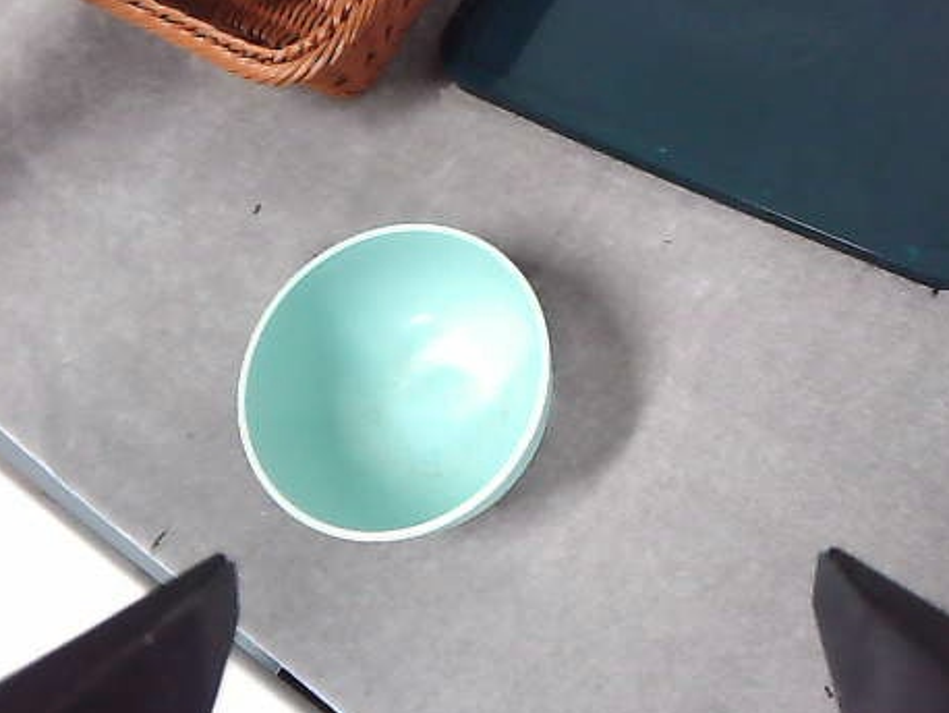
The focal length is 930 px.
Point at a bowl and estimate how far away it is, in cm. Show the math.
Position in the image: (396, 384)
Opposite edges: (394, 226), (394, 539)
Span in pixels = 539 - 226 = 313 px
Real span ~ 12.3 cm
Distance = focal length * real span / span in pixels = 930 * 12.3 / 313 = 36.5 cm
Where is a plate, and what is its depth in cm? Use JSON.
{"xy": [811, 61], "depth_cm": 39.4}
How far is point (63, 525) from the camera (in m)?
0.416
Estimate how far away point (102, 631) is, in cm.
9.9
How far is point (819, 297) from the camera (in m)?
0.362
